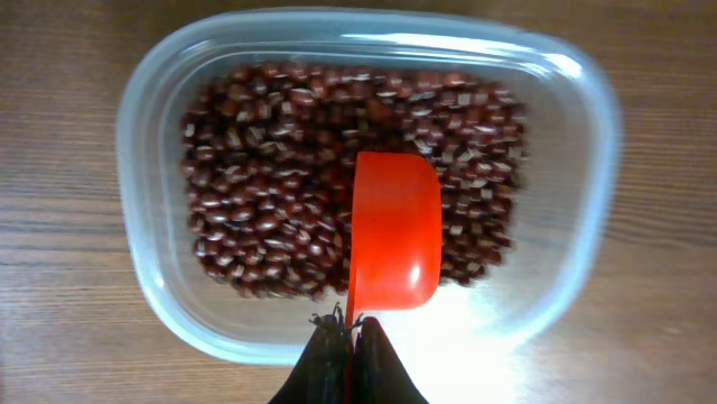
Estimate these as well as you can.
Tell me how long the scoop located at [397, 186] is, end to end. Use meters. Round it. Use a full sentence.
Lengthwise, the scoop located at [397, 186] comes in at around 0.05 meters.

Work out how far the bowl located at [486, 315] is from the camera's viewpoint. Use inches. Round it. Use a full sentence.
The estimated depth of the bowl located at [486, 315] from the camera is 9 inches.

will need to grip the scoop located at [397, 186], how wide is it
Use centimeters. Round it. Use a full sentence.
The real-world width of the scoop located at [397, 186] is close to 3 centimeters.

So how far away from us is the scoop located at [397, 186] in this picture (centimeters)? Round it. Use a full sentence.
The scoop located at [397, 186] is at a depth of 12 centimeters.

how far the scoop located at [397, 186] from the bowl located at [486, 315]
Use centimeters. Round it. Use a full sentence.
The estimated distance from the bowl located at [486, 315] to the scoop located at [397, 186] is 15 centimeters.

